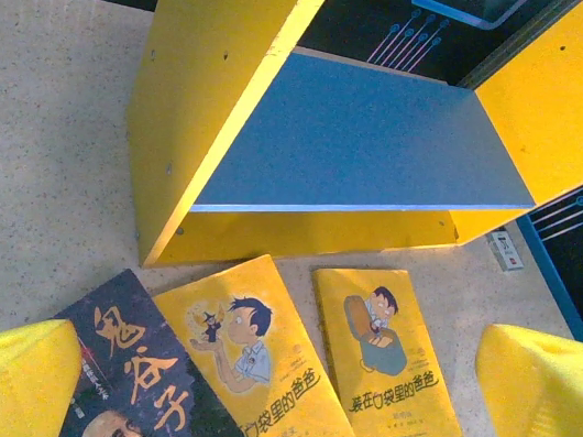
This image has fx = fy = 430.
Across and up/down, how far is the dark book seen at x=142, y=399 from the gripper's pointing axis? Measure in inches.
Left: 4in; down: 10in.
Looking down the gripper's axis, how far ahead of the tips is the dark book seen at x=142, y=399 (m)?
0.17m.
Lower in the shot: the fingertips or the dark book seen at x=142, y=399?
The dark book seen at x=142, y=399.
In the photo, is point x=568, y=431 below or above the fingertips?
Below.
